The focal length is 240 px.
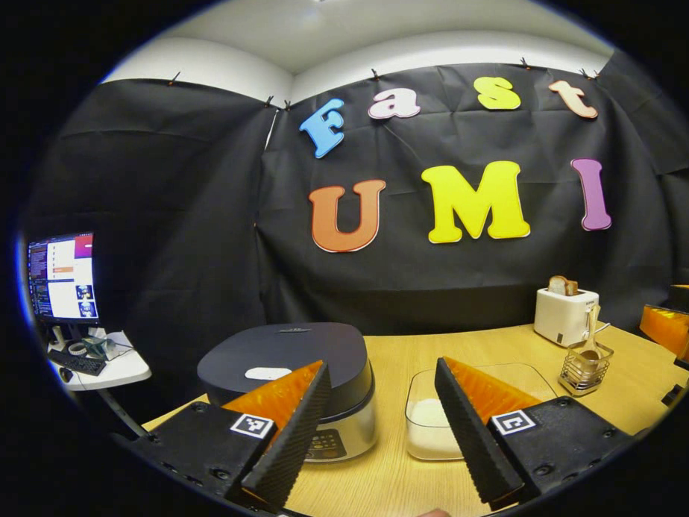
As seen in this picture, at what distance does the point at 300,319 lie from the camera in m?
0.931

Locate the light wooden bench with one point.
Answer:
(395, 470)

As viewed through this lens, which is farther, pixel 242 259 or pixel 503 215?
pixel 242 259

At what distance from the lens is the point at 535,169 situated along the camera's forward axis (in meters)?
0.528

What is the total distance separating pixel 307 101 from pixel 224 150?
1.655 feet

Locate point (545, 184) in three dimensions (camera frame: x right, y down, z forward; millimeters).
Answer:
(621, -279, 515)

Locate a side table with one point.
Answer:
(118,370)

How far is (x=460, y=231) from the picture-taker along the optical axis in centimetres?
67.4

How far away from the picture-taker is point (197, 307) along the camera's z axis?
2.551ft

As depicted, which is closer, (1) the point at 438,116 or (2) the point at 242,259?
(1) the point at 438,116

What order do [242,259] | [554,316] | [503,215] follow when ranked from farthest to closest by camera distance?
1. [242,259]
2. [503,215]
3. [554,316]

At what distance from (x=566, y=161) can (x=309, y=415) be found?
3.094 feet

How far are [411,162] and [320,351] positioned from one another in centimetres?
74.3

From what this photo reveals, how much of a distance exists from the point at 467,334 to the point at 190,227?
1098 mm

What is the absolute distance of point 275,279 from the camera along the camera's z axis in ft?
3.167

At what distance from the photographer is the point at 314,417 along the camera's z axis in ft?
0.312

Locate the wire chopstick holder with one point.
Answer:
(585, 368)

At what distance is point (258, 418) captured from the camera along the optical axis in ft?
0.227

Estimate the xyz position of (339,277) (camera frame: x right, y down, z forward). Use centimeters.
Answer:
(-1.8, 7.7, 83.3)

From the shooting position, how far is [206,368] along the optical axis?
0.200 m
